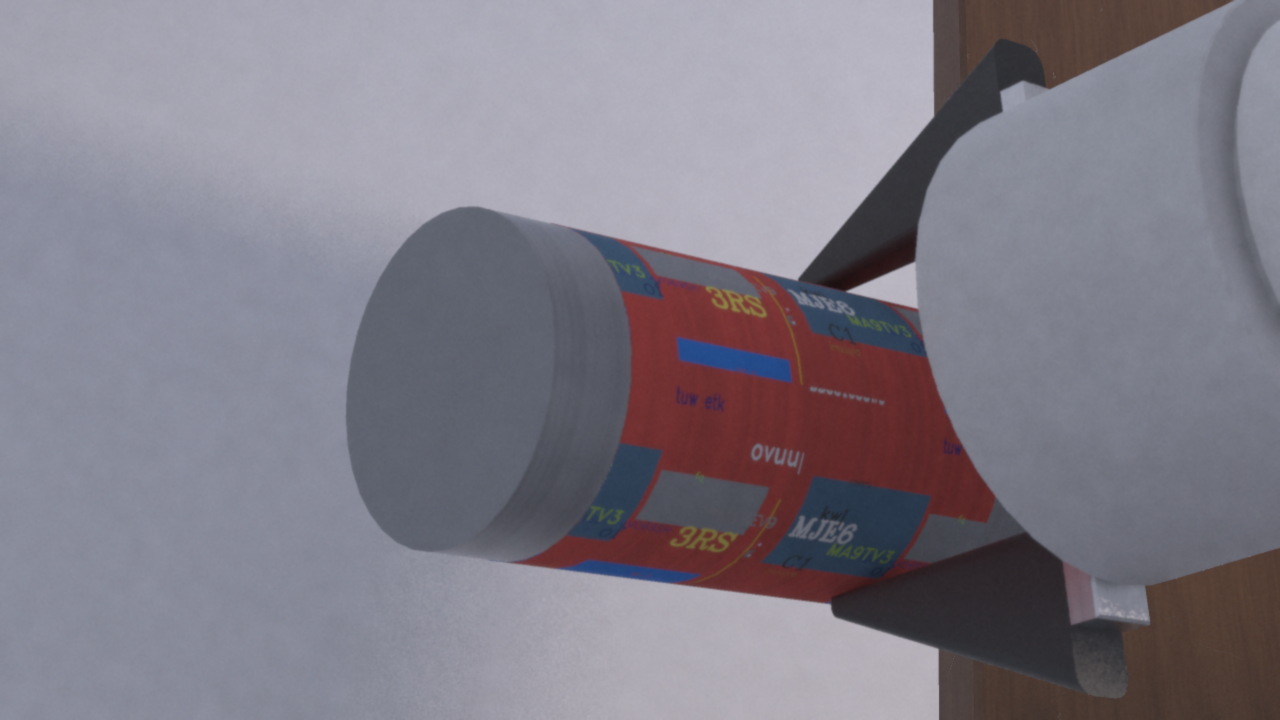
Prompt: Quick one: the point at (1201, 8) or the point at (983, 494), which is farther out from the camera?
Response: The point at (1201, 8)

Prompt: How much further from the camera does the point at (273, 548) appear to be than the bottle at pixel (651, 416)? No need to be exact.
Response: 1.17 m

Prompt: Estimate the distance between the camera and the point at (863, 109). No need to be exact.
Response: 2.11 m

